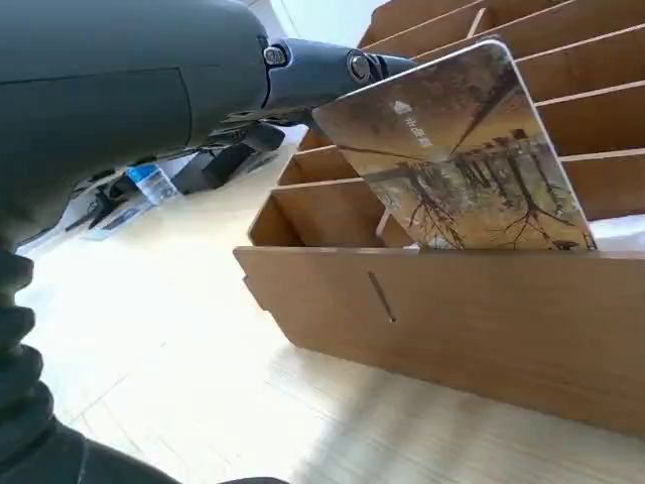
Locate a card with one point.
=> 456,151
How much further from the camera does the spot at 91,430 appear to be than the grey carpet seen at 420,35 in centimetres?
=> I can't see the grey carpet here.
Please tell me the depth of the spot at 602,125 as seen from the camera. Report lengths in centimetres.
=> 13 centimetres
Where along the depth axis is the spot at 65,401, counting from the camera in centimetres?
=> 33 centimetres
